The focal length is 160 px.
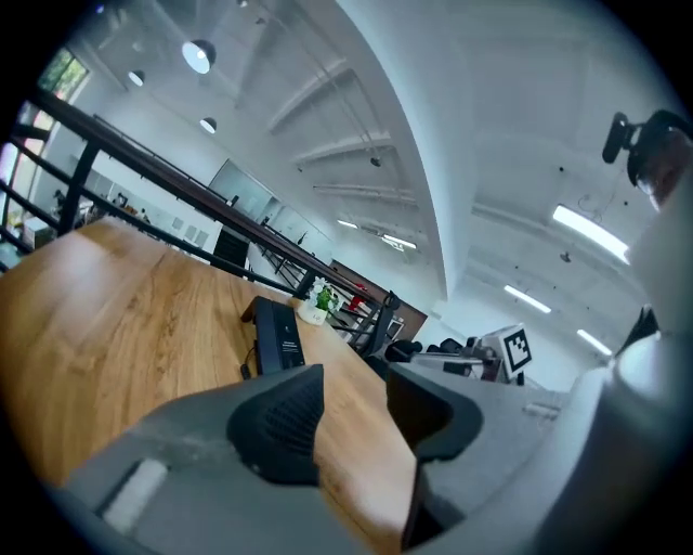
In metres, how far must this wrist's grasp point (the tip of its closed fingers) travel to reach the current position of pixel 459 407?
0.076

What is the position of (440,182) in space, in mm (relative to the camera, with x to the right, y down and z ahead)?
(934, -1012, 1421)

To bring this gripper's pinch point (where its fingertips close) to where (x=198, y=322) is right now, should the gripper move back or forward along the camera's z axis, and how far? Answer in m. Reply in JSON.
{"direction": "forward", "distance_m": 0.167}

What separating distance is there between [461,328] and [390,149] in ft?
15.054

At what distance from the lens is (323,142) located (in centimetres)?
309.3

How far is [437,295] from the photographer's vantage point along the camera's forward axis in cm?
449.2

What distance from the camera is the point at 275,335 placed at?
0.351m

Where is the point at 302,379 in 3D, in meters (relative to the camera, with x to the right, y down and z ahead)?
(-0.025, 0.052, 0.077)

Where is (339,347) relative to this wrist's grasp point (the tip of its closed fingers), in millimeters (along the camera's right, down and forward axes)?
(-49, 219, 529)

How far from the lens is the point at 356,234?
19.807ft

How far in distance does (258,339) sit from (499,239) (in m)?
4.145

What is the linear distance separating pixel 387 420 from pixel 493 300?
513.6cm

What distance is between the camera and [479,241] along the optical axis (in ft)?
10.236

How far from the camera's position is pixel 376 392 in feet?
1.554

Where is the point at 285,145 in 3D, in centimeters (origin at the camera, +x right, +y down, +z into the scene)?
(-186.3, -391.4, 379.1)

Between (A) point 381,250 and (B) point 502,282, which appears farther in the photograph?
(A) point 381,250

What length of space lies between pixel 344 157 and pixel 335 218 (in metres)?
2.645

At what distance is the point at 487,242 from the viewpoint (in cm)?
295.6

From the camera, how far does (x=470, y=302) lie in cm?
402.1

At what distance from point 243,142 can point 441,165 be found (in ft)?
16.474

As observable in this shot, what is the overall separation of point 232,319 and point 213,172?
5408 mm

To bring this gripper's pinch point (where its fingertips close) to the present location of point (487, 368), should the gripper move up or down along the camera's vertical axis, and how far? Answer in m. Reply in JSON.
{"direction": "down", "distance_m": 0.068}

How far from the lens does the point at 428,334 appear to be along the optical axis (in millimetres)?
4411

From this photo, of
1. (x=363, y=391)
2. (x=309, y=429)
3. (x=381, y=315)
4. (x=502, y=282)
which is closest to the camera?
(x=309, y=429)

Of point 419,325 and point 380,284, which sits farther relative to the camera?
point 380,284

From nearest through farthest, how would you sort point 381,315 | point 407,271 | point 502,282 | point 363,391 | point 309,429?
point 309,429 < point 363,391 < point 381,315 < point 502,282 < point 407,271

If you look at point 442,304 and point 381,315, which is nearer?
point 381,315
